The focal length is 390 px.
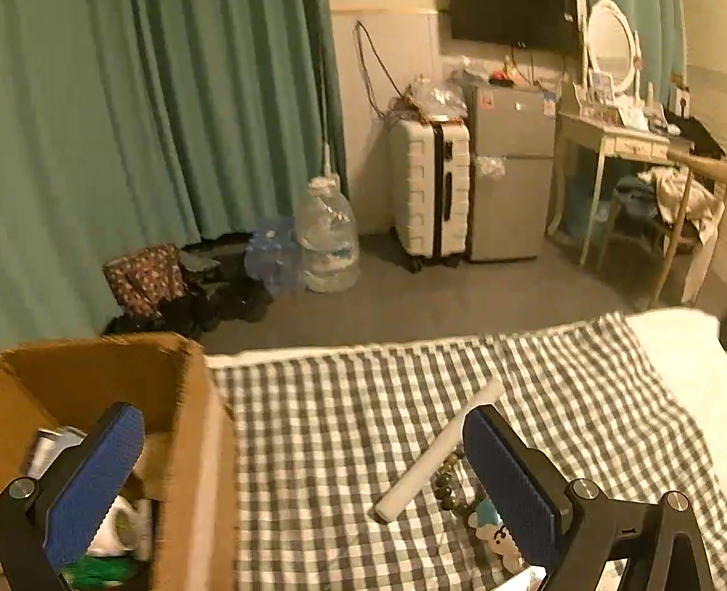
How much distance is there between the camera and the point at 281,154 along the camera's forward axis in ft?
5.843

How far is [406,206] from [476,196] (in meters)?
0.299

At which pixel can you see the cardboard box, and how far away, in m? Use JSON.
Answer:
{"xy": [192, 463], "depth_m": 0.198}

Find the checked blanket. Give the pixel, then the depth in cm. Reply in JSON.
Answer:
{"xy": [349, 463], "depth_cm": 32.9}

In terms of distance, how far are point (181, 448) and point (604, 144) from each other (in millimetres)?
1807

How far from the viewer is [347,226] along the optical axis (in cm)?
145.4

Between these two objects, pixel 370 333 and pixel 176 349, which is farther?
pixel 370 333

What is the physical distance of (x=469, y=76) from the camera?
4.703 ft

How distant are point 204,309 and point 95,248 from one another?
1.609 feet

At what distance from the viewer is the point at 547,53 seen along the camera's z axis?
4.942 ft

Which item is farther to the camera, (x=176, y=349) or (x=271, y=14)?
(x=271, y=14)

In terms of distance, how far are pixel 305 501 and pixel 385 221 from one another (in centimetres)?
178.1

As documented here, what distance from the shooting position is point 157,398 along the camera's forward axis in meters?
0.287

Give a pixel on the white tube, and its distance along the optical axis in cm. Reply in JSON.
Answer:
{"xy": [435, 456], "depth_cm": 33.0}

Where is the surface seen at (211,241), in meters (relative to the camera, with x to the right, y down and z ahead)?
(-0.829, -0.298, 2.011)

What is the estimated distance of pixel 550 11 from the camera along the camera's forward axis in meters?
1.329

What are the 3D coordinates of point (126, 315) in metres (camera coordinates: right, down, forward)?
(-0.919, 0.081, 1.310)

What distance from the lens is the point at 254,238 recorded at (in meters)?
1.571

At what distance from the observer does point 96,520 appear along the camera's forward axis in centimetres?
6.2

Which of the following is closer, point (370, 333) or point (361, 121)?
point (370, 333)
